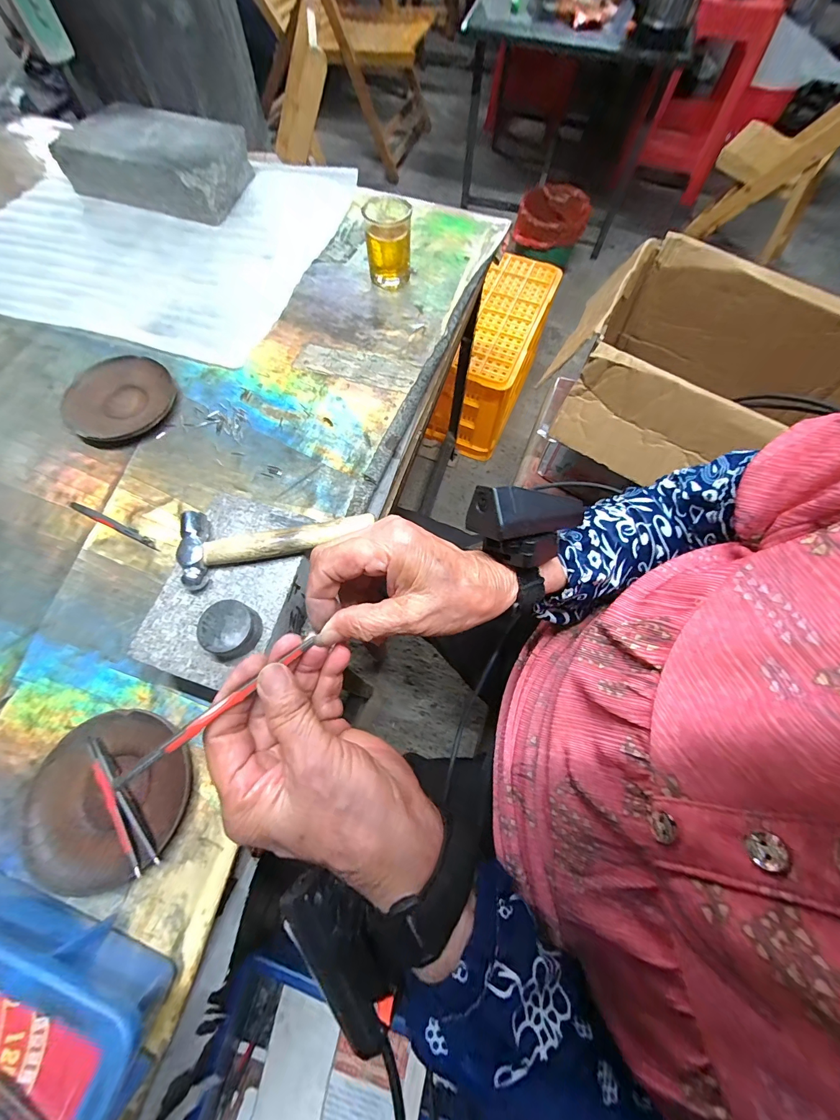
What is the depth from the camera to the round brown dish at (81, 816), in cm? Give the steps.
Edges: (107, 712), (107, 892)
Actual size across the view: about 13.5 cm
Size in the image = 892 - 712 = 180 px
Focal length: about 380 px
Depth = focal length * actual size / size in the image = 380 * 13.5 / 180 = 28.5 cm
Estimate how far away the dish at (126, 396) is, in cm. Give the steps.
Edges: (61, 402), (177, 402)
Actual size across the view: about 12.9 cm
Size in the image = 177 - 61 = 116 px
Depth = focal length * actual size / size in the image = 380 * 12.9 / 116 = 42.3 cm
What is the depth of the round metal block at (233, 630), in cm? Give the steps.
Edges: (196, 629), (262, 629)
Actual size across the view: about 4.8 cm
Size in the image = 262 - 196 = 66 px
Depth = focal length * actual size / size in the image = 380 * 4.8 / 66 = 27.6 cm
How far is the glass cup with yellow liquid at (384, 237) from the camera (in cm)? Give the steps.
Edges: (387, 195), (387, 289)
Actual size across the view: about 12.2 cm
Size in the image = 289 - 195 = 94 px
Depth = focal length * actual size / size in the image = 380 * 12.2 / 94 = 49.3 cm
